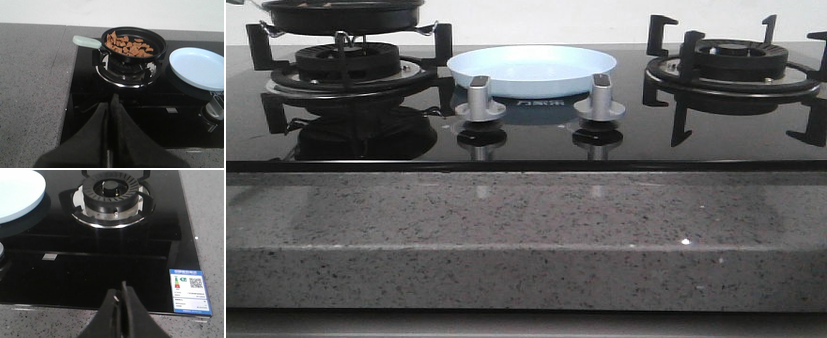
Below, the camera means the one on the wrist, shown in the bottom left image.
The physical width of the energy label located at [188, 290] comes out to 5 centimetres.
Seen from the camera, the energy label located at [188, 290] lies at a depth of 28 centimetres.
